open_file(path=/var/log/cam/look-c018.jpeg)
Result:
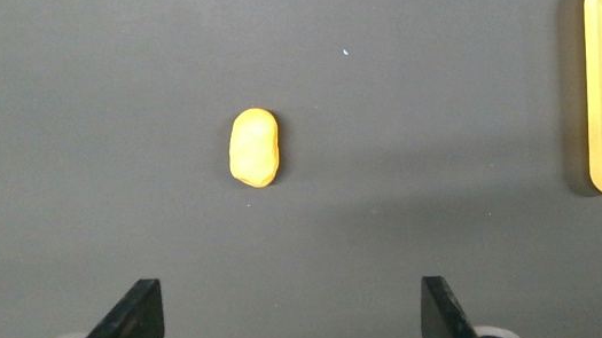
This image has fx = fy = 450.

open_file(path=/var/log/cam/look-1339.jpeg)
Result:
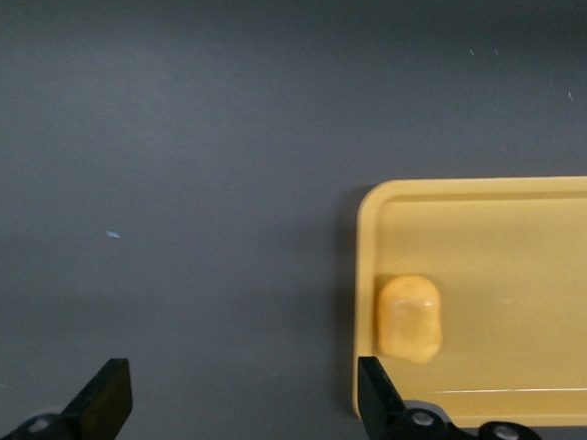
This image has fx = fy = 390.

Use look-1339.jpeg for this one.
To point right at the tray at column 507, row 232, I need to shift twenty-five centimetres right and five centimetres up.
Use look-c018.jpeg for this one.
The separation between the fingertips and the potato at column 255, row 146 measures thirty-four centimetres.
